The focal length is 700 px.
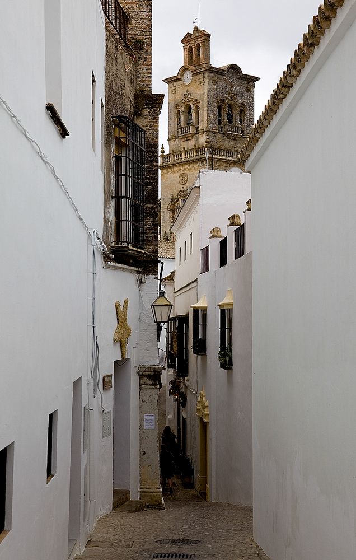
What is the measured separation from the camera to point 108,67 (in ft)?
39.8

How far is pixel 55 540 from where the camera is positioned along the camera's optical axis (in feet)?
20.2

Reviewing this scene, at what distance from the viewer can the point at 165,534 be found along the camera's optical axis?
962cm

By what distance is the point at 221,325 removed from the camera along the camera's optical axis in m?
14.8

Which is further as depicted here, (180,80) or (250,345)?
(180,80)

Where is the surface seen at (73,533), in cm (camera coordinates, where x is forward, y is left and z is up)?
(802, 120, -291)

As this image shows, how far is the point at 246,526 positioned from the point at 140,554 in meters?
3.01

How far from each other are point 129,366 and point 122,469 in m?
1.84

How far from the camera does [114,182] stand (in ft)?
41.6

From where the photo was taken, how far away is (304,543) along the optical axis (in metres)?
6.33

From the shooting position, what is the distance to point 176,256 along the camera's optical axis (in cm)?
2886

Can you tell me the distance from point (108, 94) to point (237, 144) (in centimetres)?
3974

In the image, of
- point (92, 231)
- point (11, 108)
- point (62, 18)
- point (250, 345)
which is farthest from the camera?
point (250, 345)

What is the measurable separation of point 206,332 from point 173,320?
33.1 feet

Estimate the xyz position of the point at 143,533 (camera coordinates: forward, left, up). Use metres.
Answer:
(9.54, 0.48, -3.46)

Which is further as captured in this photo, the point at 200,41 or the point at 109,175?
the point at 200,41

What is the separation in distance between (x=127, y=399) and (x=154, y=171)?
459 cm

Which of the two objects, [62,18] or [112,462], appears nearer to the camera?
[62,18]

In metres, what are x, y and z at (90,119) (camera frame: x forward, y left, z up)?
(9.35, 1.16, 2.15)

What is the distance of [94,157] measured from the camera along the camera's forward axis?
32.5 ft

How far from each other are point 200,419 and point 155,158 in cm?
726

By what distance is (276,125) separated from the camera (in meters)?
7.58

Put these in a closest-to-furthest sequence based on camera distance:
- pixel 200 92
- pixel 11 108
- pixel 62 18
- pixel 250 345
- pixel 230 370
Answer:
pixel 11 108
pixel 62 18
pixel 250 345
pixel 230 370
pixel 200 92
